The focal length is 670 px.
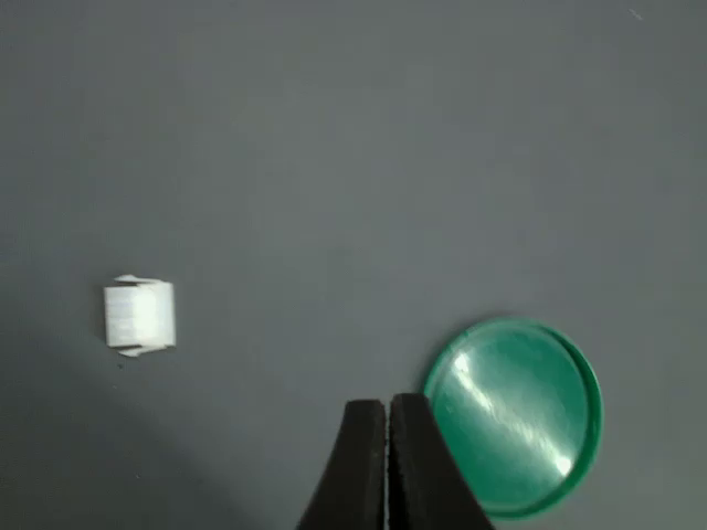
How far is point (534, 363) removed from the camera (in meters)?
0.30

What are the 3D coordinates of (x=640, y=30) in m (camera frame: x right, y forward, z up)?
(0.133, 0.316, 0.109)

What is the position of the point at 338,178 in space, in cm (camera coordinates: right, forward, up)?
(-0.7, 28.6, 3.7)

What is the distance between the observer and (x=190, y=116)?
274mm

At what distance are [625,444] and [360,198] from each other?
0.539 feet

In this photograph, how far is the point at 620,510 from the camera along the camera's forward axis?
0.30 metres

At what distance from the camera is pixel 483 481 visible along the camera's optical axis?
29.1 cm

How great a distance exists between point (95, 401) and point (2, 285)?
0.185ft

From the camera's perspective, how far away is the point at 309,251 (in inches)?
11.10

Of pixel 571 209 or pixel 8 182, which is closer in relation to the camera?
pixel 8 182

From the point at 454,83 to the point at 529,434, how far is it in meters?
0.16

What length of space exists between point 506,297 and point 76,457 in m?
0.19

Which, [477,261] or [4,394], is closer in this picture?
[4,394]

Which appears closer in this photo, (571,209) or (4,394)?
(4,394)

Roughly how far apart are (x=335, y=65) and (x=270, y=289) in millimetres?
100

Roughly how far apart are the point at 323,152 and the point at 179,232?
0.224ft

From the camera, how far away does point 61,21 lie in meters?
0.27

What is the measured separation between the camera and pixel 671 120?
31.8 centimetres

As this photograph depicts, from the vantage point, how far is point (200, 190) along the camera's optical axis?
10.77 inches

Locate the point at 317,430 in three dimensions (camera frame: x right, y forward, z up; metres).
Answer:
(-0.015, 0.280, -0.069)

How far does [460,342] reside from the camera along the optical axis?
29.2 centimetres
